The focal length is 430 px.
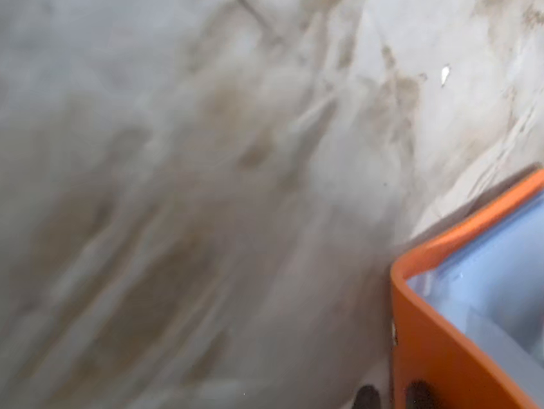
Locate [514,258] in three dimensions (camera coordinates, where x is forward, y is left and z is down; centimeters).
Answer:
(11.6, -7.1, 1.6)

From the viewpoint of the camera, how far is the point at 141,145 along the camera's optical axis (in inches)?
2.69

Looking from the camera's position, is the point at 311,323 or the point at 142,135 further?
the point at 311,323

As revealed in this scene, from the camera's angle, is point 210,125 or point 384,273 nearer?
point 210,125

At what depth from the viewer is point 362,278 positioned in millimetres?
96

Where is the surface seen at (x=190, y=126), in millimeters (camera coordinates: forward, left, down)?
(70, 11, -11)

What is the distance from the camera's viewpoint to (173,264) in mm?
75

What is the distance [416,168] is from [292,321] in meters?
0.04

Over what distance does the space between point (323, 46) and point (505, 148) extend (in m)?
0.07

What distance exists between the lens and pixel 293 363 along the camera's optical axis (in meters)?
0.09

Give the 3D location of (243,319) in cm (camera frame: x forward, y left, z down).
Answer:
(8.5, 0.4, 1.9)

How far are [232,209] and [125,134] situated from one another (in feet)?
0.06

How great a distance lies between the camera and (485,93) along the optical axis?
0.10 m

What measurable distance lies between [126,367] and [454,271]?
0.240 ft

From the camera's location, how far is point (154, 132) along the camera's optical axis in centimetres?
6.8

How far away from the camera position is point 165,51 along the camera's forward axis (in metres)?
0.07

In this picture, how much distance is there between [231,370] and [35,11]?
6.0cm

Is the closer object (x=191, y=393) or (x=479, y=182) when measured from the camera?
(x=191, y=393)

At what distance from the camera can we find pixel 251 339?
8.7cm

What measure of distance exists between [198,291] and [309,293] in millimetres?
23

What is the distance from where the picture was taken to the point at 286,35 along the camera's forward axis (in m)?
0.07
